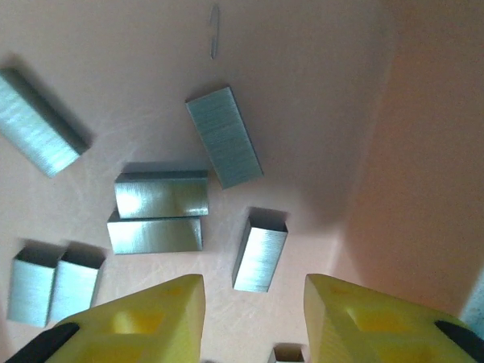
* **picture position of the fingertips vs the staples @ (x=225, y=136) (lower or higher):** lower
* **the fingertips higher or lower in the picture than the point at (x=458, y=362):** higher
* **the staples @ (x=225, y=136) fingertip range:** 5 centimetres
